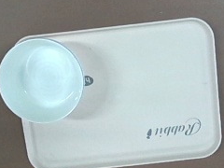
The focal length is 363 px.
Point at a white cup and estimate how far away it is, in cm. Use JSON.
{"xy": [40, 80], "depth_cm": 53.8}
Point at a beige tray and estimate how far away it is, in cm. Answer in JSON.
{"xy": [151, 96], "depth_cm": 55.7}
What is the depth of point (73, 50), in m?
0.545
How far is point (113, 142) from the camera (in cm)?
56.9
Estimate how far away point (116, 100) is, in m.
0.558
